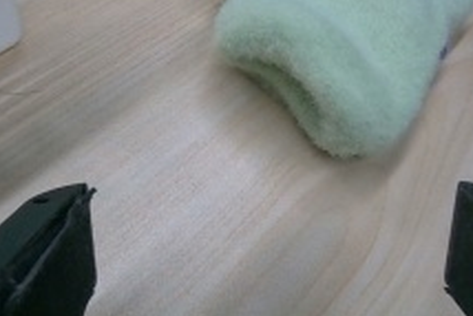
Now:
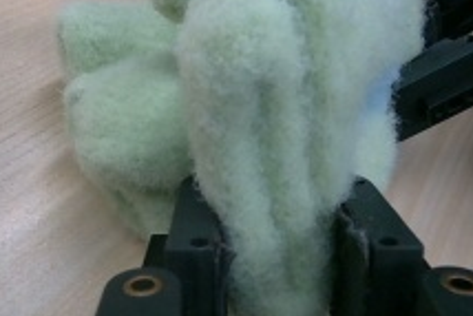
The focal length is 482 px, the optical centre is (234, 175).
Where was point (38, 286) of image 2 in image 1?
[196, 125]
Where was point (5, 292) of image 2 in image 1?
[175, 128]
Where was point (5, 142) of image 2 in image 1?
[163, 41]
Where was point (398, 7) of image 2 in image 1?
moved
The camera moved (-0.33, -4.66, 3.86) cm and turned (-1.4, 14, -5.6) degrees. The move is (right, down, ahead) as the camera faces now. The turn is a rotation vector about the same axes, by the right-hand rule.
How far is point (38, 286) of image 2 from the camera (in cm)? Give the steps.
Same point in image 1: (196, 125)
Lens distortion: small
With the camera's turn undone = (196, 125) rotated by (1.4, -14, 5.6) degrees = (79, 101)
Parallax in y = 101 - 286 = -185 px
Pixels from centre = 101 - 175 = -74 px
Depth = (focal length × move down - pixels from centre × move ahead) / parallax = (482 × (-4.66) - (-74) × 3.86) / (-185) = (-2246.12 - (-285.64)) / (-185) = -1960.48 / (-185) = 10.6 cm
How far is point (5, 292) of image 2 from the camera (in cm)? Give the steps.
Same point in image 1: (175, 128)
Lens distortion: small
With the camera's turn undone = (175, 128) rotated by (1.4, -14, 5.6) degrees = (55, 101)
Parallax in y = 101 - 292 = -191 px
Pixels from centre = 101 - 175 = -74 px
Depth = (focal length × move down - pixels from centre × move ahead) / parallax = (482 × (-4.66) - (-74) × 3.86) / (-191) = (-2246.12 - (-285.64)) / (-191) = -1960.48 / (-191) = 10.3 cm
